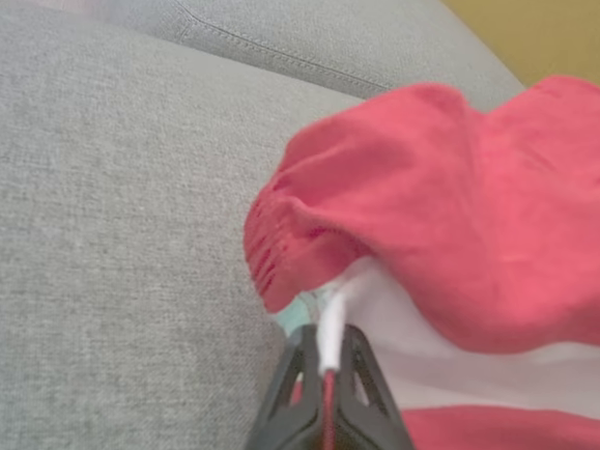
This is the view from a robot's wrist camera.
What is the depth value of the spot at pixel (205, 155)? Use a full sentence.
The z-distance from the camera to the spot at pixel (205, 155) is 20.6 centimeters.
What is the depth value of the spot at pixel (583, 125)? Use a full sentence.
The z-distance from the camera to the spot at pixel (583, 125) is 17.6 centimeters.
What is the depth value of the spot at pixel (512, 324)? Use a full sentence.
The z-distance from the camera to the spot at pixel (512, 324) is 9.1 centimeters.
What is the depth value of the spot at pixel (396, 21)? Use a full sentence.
The z-distance from the camera to the spot at pixel (396, 21) is 63.4 centimeters.
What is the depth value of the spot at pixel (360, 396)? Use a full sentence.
The z-distance from the camera to the spot at pixel (360, 396) is 8.4 centimeters.
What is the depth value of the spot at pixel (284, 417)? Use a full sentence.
The z-distance from the camera to the spot at pixel (284, 417) is 7.5 centimeters.
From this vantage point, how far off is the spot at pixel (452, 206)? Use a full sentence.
The depth of the spot at pixel (452, 206) is 9.6 centimeters.
